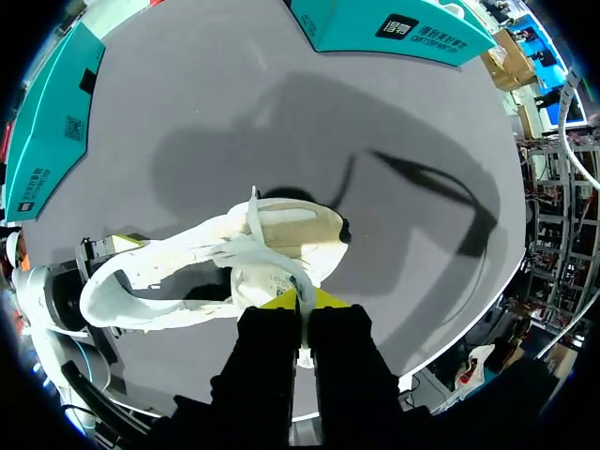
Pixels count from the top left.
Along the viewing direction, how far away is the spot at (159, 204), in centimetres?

roughly 19.8 centimetres

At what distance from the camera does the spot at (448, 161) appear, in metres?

roughly 0.252 metres

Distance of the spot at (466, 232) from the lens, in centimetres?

roughly 26.9 centimetres

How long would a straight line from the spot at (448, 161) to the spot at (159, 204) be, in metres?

roughly 0.424 metres

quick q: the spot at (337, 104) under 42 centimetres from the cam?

yes

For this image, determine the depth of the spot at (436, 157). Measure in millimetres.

roughly 248 millimetres

